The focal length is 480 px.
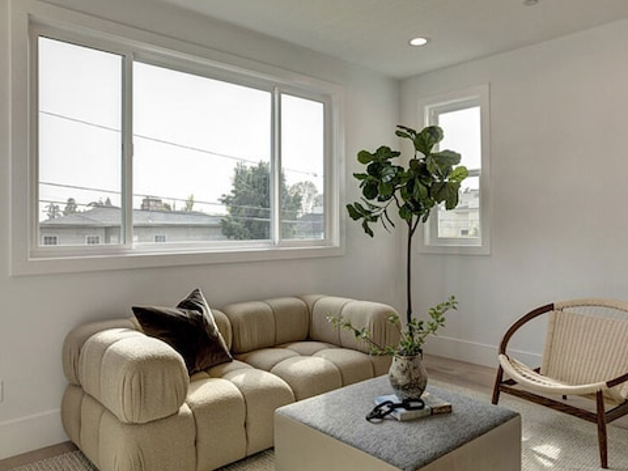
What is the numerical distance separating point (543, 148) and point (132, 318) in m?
3.33

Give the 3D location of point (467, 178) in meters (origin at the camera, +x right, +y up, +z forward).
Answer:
(1.44, 0.53, 4.43)

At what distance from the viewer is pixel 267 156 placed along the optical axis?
395 cm

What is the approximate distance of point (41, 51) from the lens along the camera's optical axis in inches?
113

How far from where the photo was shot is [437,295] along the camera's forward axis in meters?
4.57

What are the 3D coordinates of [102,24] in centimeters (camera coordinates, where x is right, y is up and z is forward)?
(-127, 127, 298)

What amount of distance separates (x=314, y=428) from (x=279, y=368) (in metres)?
0.91

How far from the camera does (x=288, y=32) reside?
374 centimetres

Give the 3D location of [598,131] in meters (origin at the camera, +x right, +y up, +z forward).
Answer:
(2.12, 0.77, 3.51)

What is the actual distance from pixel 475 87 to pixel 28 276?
3754mm

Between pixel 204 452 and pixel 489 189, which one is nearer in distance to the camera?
pixel 204 452

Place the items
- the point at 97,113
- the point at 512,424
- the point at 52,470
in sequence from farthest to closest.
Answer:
the point at 97,113
the point at 52,470
the point at 512,424

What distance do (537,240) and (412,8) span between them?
2.04 metres

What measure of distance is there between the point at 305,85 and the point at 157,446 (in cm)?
306

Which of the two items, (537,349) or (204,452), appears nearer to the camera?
(204,452)

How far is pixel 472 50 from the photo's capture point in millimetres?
4053

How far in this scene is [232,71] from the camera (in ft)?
12.2

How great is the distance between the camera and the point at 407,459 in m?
1.63

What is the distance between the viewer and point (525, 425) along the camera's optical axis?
2.87 metres

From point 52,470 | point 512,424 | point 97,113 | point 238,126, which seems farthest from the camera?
point 238,126

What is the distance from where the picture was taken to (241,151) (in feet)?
12.4

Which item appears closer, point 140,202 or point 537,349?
point 140,202

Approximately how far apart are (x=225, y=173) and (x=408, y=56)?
1.95 m
